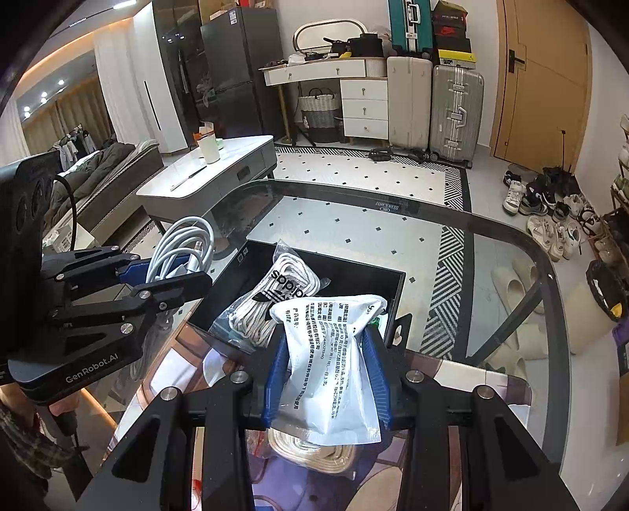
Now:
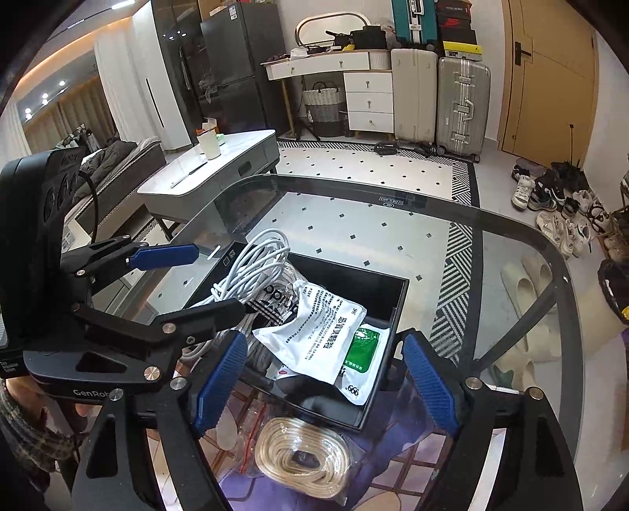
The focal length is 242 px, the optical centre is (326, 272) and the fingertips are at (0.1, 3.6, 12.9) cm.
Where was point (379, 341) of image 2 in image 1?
[380, 326]
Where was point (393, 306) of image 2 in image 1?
[391, 297]
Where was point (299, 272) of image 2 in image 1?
[308, 267]
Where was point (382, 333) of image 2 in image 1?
[381, 318]
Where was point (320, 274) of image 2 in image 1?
[327, 268]
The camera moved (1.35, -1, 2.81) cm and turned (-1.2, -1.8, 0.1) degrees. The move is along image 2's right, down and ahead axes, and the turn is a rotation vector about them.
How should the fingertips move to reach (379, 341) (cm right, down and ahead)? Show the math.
In image 1: (380, 326)
Lens distortion: small
Without the rotation = (380, 326) rotated by (1.2, 1.8, -0.1) degrees = (388, 321)
Shift in y = 321 − 341 = -20 px
Pixels from centre = 321 − 272 = 49 px
Depth = (focal length × move down − pixels from centre × move ahead) / shift = (242 × (-1) − 49 × 2.81) / (-20) = (-242 − 137.69) / (-20) = -379.69 / (-20) = 19.0 cm
Right of the camera ≈ 4.4 cm
Down from the camera ≈ 5.7 cm
From the fingertips = (right, down, depth) − fingertips = (4.4, 5.7, 19.0) − (0.1, 3.6, 12.9) = (4.3, 2.1, 6.1) cm
Would closing now pinch that exact spot? no
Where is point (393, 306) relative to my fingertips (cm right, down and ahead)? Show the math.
In image 1: (391, 297)
Lens distortion: small
Without the rotation = (391, 297) rotated by (1.2, 1.8, -0.1) degrees = (399, 292)
Shift in y = 292 − 306 = -14 px
Pixels from centre = 292 − 272 = 20 px
Depth = (focal length × move down − pixels from centre × move ahead) / shift = (242 × (-1) − 20 × 2.81) / (-14) = (-242 − 56.2) / (-14) = -298.2 / (-14) = 21.3 cm
Right of the camera ≈ 6.1 cm
Down from the camera ≈ 3.1 cm
From the fingertips = (right, down, depth) − fingertips = (6.1, 3.1, 21.3) − (0.1, 3.6, 12.9) = (6.0, -0.5, 8.4) cm
Would closing now pinch that exact spot? no
